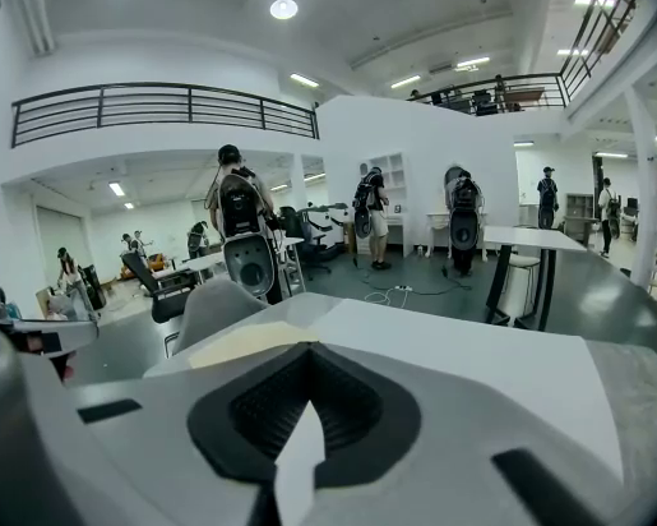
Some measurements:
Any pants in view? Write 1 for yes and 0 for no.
1

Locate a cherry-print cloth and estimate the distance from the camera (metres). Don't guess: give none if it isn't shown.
none

